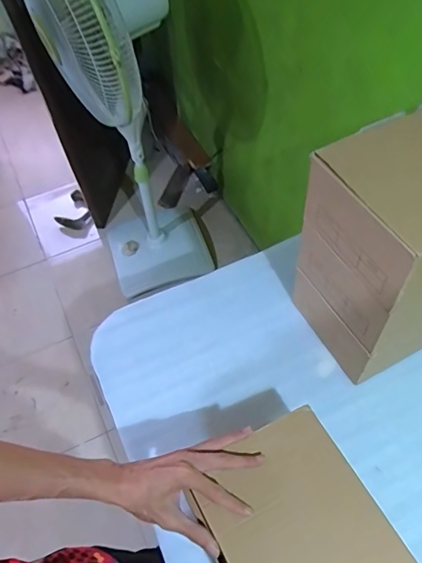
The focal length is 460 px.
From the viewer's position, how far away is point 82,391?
66.71 inches

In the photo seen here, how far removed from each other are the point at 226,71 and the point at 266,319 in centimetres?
114.3

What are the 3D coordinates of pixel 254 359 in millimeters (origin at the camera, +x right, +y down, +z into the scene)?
(75, 136, 777)

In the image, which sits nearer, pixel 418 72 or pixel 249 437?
pixel 249 437

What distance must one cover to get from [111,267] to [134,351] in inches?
49.79

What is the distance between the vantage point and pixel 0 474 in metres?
0.445

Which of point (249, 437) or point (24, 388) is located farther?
point (24, 388)

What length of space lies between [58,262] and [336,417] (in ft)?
5.508

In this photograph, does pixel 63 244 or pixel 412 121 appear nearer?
pixel 412 121

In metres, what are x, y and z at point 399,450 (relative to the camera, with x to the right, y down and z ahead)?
(0.289, 0.259, 0.676)

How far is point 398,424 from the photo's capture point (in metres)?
0.698

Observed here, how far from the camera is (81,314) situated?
74.72 inches

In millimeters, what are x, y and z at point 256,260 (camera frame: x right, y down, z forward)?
(90, -39, 896)

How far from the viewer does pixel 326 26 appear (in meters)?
0.966

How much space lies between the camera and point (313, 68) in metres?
1.115

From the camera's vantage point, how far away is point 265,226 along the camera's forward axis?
6.045 ft

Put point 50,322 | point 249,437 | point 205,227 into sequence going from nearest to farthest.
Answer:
point 249,437, point 50,322, point 205,227

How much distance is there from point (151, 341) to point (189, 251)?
1142mm

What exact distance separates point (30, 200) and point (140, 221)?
2.630 feet

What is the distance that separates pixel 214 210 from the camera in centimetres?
215.8

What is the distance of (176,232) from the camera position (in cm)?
199.2

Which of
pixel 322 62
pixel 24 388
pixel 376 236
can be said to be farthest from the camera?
pixel 24 388

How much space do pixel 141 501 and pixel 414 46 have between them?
82.7cm
